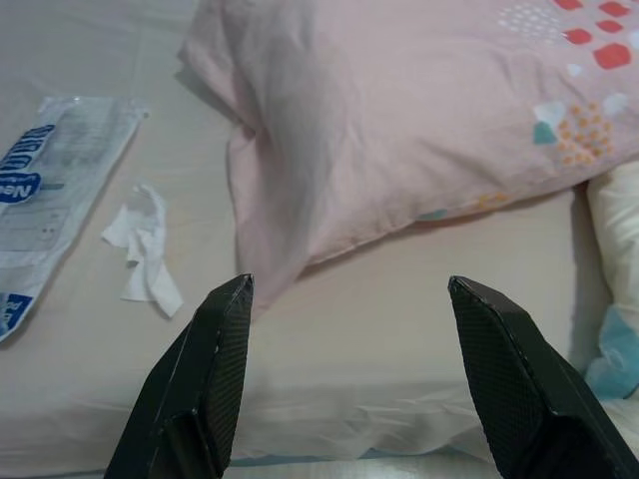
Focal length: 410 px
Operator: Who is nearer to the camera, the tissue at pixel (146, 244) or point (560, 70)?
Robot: point (560, 70)
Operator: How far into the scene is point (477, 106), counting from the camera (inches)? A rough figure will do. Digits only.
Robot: 13
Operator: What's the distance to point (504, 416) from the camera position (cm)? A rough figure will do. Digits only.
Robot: 8
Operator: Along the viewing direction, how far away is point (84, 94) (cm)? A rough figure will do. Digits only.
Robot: 56
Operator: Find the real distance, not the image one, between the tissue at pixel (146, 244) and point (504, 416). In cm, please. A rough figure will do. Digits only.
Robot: 39
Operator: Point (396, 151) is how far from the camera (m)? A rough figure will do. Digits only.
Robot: 0.31
